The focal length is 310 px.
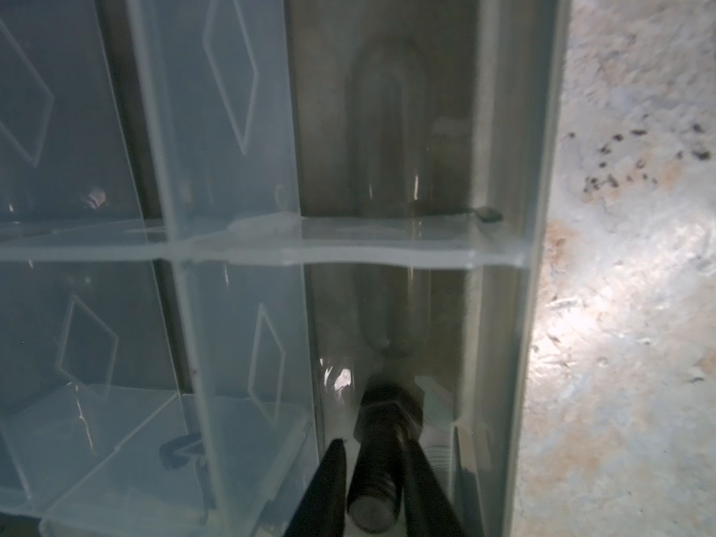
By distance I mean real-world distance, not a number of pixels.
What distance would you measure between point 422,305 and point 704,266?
0.303 feet

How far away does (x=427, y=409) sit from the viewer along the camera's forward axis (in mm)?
121

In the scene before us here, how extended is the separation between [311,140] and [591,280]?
10.7cm

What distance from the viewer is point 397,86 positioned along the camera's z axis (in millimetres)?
95

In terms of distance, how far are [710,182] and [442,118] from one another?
0.273 feet

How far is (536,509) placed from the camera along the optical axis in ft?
0.439

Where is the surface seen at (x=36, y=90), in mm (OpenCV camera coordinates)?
(-115, -60, 119)

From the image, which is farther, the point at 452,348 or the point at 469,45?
the point at 452,348

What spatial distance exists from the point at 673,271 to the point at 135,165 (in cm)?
18.9

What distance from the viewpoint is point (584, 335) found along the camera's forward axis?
11.0 cm

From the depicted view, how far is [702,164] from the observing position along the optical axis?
3.44 inches

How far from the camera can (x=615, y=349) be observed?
0.108 m

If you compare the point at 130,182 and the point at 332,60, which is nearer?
the point at 332,60

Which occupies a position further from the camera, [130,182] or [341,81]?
[130,182]

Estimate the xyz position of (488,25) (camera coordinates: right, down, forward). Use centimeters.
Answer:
(3.6, -6.3, 8.5)

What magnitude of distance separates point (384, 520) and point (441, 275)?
0.066m

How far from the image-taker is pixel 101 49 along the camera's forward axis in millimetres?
109

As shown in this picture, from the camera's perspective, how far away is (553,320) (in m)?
0.113

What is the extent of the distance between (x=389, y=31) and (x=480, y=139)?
0.040m

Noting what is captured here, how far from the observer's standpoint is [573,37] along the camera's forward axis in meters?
0.087

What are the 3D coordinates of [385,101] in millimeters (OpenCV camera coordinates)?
(9, -49, 97)
